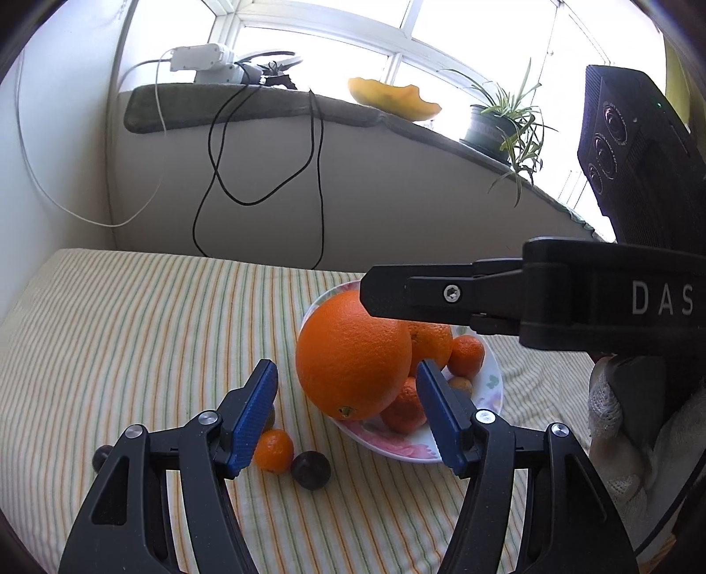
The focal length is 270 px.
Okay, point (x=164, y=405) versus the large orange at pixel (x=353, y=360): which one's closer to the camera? large orange at pixel (x=353, y=360)
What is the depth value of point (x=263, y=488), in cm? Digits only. 12.8
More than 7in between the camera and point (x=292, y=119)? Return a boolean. True
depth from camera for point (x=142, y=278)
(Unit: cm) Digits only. 21.9
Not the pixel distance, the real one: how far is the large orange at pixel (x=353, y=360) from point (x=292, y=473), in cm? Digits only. 8.5
